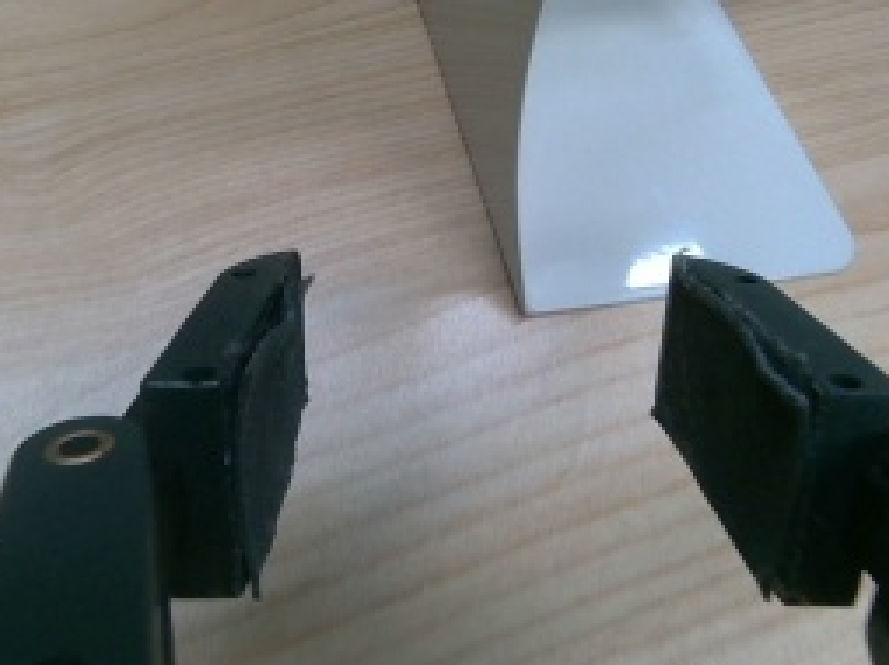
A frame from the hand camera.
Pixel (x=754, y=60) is 0.0 centimeters above the table.
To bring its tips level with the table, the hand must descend 3.3 centimeters.
